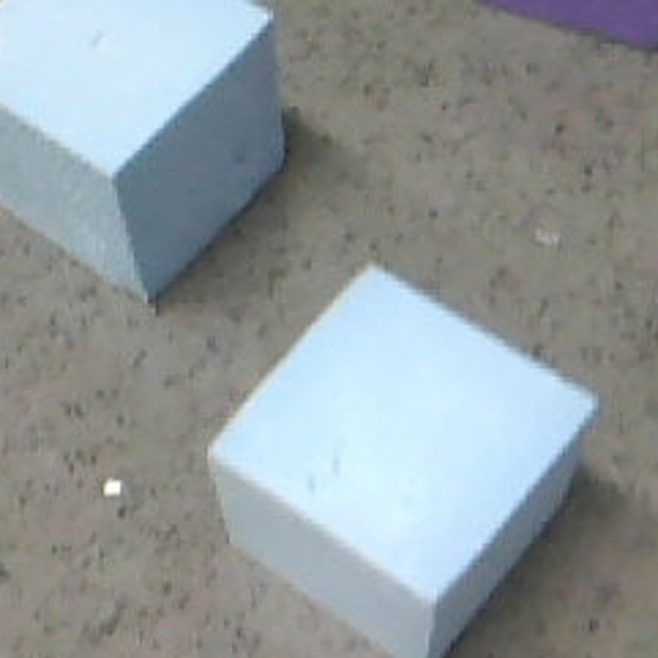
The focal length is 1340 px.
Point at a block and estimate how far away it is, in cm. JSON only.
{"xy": [397, 460], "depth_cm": 27.7}
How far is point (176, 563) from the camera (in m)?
0.333
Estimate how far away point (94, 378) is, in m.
0.356
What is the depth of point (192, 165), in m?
0.338
